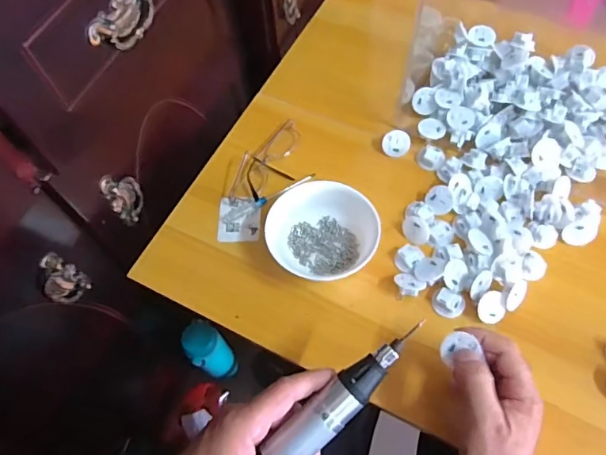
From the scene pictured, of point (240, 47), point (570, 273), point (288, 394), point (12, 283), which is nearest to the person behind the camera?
point (288, 394)

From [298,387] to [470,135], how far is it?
362 mm

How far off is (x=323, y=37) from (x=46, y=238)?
46.0cm

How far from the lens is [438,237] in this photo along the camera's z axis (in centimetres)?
53.1

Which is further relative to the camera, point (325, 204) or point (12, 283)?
point (325, 204)

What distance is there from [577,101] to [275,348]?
1.423 feet

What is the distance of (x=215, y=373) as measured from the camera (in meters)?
0.827

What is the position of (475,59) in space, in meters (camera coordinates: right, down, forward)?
(0.214, -0.209, 0.610)

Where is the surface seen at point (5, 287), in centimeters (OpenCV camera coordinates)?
(-28.0, 5.6, 46.2)

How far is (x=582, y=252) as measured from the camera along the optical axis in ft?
1.744

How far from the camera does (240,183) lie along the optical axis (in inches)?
23.21

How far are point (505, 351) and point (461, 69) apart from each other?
0.351 meters

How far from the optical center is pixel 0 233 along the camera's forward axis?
0.423 meters

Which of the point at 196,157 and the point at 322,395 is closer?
the point at 322,395

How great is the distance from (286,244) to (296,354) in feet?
0.392

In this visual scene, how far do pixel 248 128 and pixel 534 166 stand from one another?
1.127 feet

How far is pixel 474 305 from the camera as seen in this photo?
488 millimetres

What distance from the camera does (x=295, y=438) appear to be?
36.5 centimetres

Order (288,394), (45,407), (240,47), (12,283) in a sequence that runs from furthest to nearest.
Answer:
1. (240,47)
2. (45,407)
3. (12,283)
4. (288,394)

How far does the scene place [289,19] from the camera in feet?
2.203

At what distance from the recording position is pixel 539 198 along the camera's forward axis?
0.547 metres

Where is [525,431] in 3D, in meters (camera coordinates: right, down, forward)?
(0.170, 0.155, 0.375)
